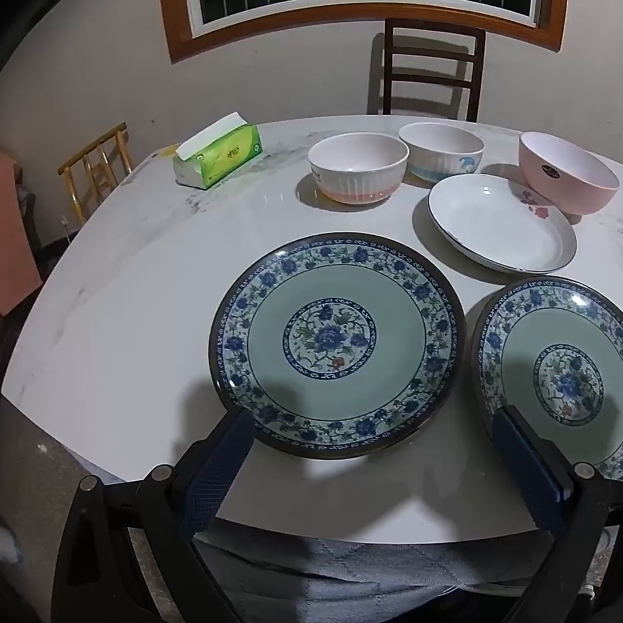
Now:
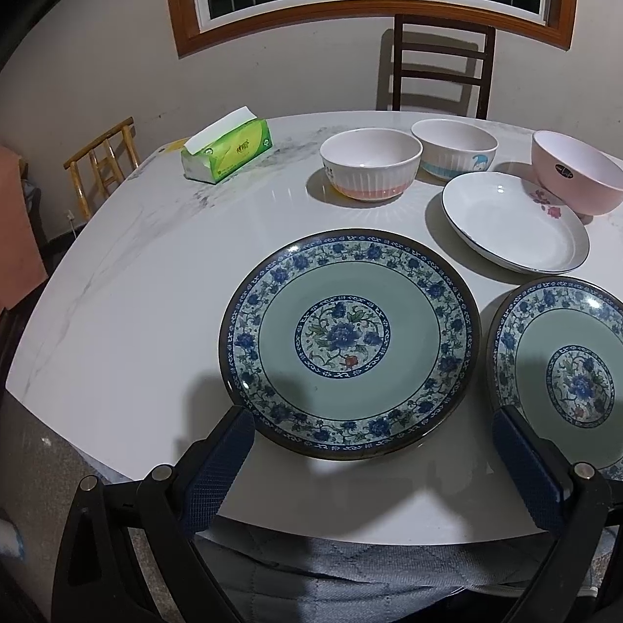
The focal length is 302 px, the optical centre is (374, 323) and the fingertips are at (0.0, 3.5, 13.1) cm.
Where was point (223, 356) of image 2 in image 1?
[213, 359]
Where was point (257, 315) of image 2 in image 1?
[247, 318]
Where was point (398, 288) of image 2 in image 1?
[384, 290]
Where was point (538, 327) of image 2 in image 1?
[524, 326]
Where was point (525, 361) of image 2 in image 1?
[512, 360]
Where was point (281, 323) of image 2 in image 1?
[269, 326]
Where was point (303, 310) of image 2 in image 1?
[291, 313]
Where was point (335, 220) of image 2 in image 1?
[322, 224]
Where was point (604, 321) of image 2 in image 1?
[592, 319]
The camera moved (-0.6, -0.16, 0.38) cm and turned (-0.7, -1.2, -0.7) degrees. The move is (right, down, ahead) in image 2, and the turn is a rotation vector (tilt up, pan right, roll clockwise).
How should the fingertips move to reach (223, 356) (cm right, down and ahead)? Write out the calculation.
Match in image 1: (213, 359)
Lens distortion: too large to triangulate
Depth ≈ 20.3 cm
Right of the camera ≈ -11.2 cm
Down from the camera ≈ 2.5 cm
Offset = (right, down, depth) - fingertips = (-11.2, 2.5, 20.3) - (0.0, 3.5, 13.1) = (-11.2, -1.0, 7.2) cm
Would closing now pinch that exact spot? no
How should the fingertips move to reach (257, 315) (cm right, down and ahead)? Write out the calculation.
Match in image 1: (247, 318)
Lens distortion: small
Without the rotation = (247, 318) rotated by (0.7, 1.2, 0.7) degrees = (254, 313)
Disparity in x = 254 - 257 = -3 px, too small to triangulate
Depth ≈ 23.5 cm
Right of the camera ≈ -9.6 cm
Down from the camera ≈ -0.7 cm
Offset = (right, down, depth) - fingertips = (-9.6, -0.7, 23.5) - (0.0, 3.5, 13.1) = (-9.6, -4.2, 10.4) cm
Would closing now pinch that exact spot? no
